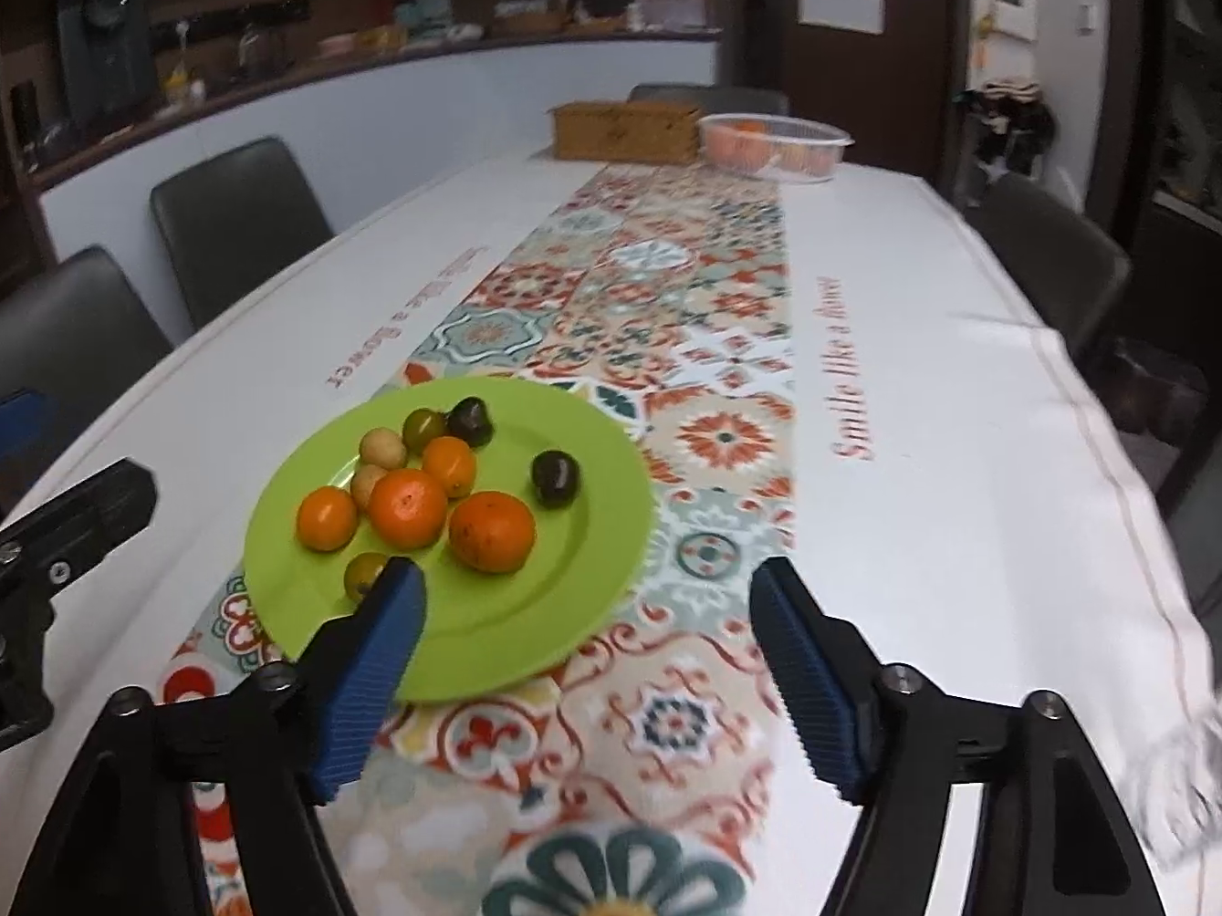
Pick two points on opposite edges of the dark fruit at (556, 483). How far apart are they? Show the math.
Real span ≈ 2.8 cm
Edges: (552, 449), (559, 506)
Span in the image = √((559 − 552)² + (506 − 449)²) = 57 px
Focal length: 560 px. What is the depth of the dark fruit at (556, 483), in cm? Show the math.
Depth = focal length × real span / span in the image = 560 × 2.8 / 57 = 27.5 cm
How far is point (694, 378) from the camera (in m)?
0.38
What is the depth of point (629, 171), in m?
0.85
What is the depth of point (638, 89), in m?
1.11
